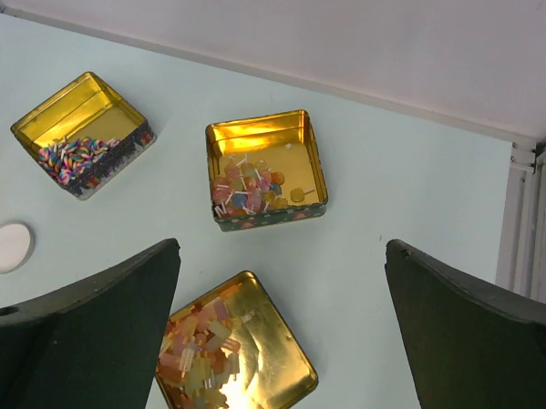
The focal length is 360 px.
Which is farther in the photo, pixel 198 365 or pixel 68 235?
pixel 68 235

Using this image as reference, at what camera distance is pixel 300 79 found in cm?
67.9

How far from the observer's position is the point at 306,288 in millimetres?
519

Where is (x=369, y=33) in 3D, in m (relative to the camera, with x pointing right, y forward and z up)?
(0.150, 0.547, 0.266)

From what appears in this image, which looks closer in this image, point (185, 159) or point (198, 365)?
point (198, 365)

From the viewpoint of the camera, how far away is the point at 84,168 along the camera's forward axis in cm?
56.1

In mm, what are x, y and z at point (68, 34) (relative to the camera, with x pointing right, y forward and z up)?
(-434, 764, 362)

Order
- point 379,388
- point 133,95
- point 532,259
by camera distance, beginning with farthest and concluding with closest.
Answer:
point 133,95 → point 532,259 → point 379,388

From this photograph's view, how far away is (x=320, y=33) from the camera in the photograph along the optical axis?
57.9cm

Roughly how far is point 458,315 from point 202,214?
0.515 m

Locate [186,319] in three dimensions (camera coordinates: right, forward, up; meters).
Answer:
(-0.116, 0.480, -0.154)

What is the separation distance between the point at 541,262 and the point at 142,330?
61.3 centimetres

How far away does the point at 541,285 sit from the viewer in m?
0.511

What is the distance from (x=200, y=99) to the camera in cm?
67.0

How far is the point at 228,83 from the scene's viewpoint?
0.682 metres

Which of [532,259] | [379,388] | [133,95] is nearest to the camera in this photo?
[379,388]

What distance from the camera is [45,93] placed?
2.300ft

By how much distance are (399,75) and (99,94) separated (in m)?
0.543

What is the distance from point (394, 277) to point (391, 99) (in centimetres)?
58.5

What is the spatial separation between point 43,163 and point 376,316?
0.568 m

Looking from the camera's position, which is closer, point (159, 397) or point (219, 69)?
point (159, 397)

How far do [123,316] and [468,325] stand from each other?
3.52 inches

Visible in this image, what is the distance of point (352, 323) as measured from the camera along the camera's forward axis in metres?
0.495
